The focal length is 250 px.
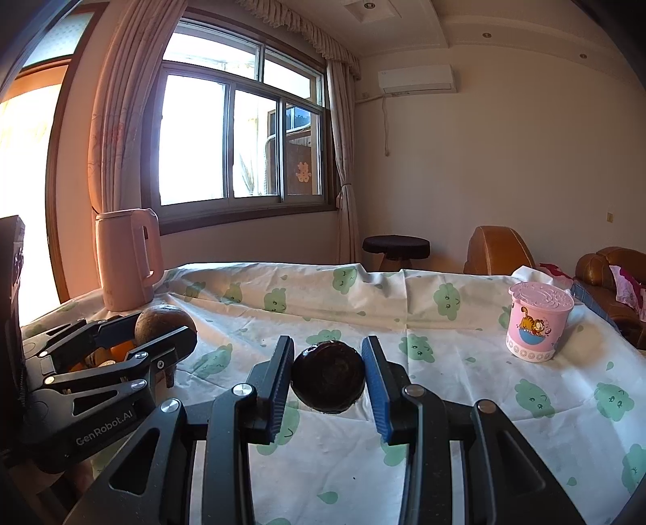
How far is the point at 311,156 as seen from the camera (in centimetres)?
220.1

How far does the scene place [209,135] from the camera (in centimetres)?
127.4

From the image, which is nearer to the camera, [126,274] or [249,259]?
[126,274]

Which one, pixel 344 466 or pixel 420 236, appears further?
pixel 420 236

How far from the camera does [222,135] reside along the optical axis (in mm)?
1345

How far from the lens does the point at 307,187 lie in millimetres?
2228

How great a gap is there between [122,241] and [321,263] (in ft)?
6.389

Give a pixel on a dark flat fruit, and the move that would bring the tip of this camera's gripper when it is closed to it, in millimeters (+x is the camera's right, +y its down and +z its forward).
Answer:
[329,378], offset (1, 9, -23)

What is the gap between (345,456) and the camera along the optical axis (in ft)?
0.515

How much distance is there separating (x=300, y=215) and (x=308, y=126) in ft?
3.138

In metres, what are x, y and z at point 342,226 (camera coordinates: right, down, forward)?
(0.168, -0.503, 2.382)

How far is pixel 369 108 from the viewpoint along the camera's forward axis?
219.6 centimetres

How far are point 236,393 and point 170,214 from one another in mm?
1402

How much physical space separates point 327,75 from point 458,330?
267.4cm

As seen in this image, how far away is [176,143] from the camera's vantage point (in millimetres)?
1096

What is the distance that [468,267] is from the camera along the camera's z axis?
1.727 m

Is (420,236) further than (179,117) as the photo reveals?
Yes

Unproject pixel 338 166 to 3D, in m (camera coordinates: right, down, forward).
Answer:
(0.119, -1.066, 2.206)
